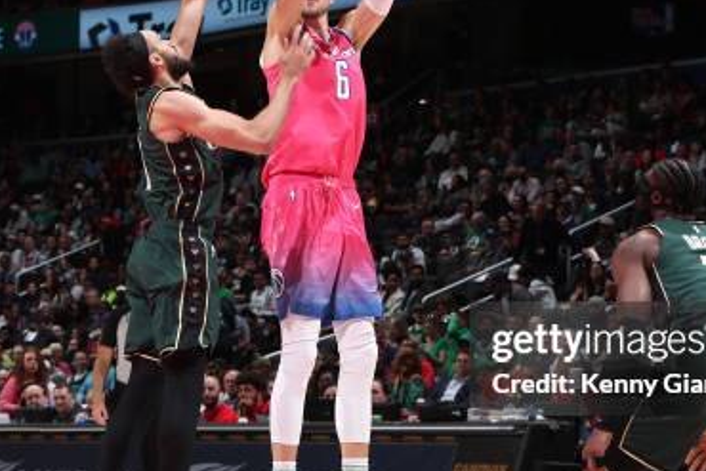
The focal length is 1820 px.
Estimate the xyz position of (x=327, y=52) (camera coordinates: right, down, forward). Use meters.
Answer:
(-0.10, -0.73, 7.24)

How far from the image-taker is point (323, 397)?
1448 cm

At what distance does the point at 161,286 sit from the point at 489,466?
17.2 feet

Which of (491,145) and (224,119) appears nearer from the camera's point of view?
(224,119)

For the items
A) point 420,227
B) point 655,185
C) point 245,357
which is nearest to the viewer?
point 655,185

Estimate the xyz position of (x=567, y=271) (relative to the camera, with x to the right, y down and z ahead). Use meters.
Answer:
(2.30, 0.39, 19.50)

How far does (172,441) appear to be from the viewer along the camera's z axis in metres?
7.10

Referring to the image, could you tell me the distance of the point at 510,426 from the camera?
11959mm

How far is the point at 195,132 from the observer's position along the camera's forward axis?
701cm

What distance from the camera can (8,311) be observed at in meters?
27.0

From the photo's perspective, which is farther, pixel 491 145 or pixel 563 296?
pixel 491 145

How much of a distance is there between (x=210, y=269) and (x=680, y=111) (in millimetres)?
16033

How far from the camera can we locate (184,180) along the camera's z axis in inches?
290

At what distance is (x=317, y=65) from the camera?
720 cm

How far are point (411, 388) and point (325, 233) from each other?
8301 mm

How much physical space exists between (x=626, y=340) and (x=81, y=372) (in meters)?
12.2

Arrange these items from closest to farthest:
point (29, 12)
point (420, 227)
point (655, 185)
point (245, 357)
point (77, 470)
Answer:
point (655, 185) < point (77, 470) < point (245, 357) < point (420, 227) < point (29, 12)

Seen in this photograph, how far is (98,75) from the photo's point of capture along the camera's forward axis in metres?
37.6

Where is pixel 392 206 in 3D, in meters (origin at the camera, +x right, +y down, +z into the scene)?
(0.54, -0.39, 25.04)

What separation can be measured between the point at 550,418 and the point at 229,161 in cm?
1808

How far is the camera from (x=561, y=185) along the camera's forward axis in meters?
21.7

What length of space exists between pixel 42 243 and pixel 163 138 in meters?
23.8

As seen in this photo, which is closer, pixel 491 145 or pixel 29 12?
pixel 491 145
